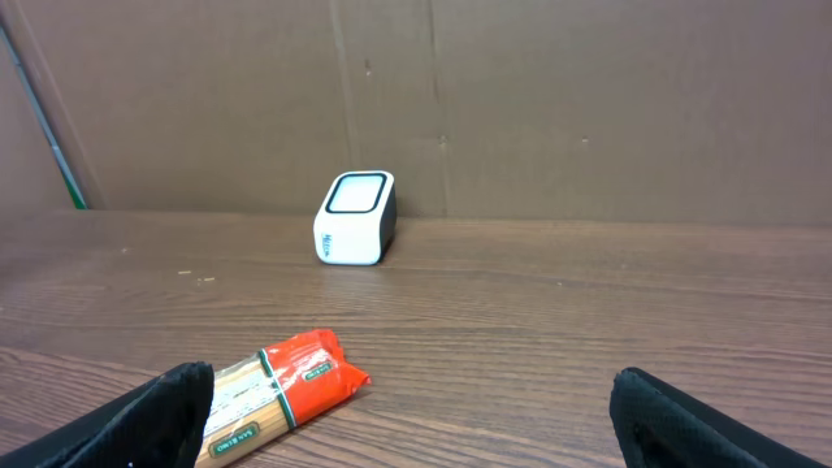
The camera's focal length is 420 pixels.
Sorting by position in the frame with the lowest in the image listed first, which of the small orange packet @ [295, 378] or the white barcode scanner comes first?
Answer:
the small orange packet
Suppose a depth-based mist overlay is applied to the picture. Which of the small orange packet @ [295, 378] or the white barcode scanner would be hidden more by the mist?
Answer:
the white barcode scanner
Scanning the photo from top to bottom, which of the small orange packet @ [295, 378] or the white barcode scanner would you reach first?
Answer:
the white barcode scanner
